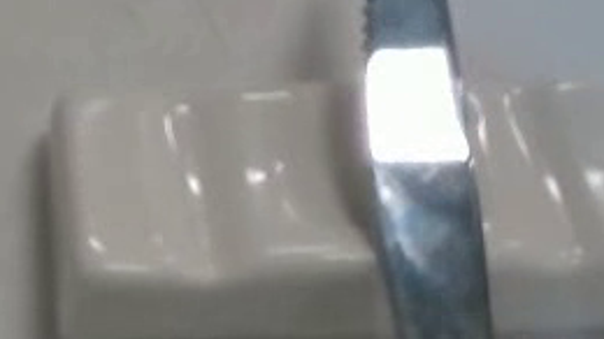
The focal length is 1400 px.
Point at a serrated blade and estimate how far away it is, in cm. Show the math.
Pixel: (428, 212)
Edge pixels: (391, 302), (486, 291)
Apparent size = √((486 - 391)² + (302 - 291)²) = 96 px
Physical size ≈ 1.5 cm
Distance = focal length × physical size / apparent size = 1400 × 1.5 / 96 = 21.9 cm
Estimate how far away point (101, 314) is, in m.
0.219
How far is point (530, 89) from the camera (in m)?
0.241
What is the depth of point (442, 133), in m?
0.227
